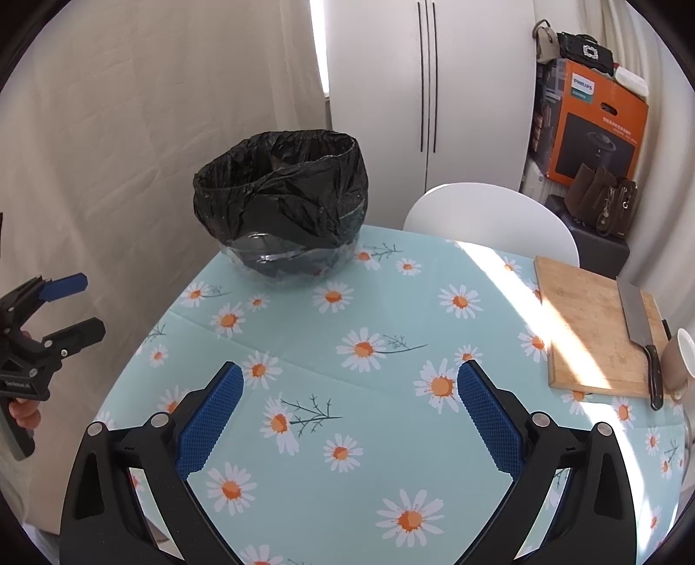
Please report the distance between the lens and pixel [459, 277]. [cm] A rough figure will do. approximately 39 centimeters
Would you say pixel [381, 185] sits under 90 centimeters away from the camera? no
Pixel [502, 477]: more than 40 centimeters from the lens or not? no
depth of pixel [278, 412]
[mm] approximately 270 millimeters
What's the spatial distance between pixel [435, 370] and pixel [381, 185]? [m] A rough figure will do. approximately 1.28 meters
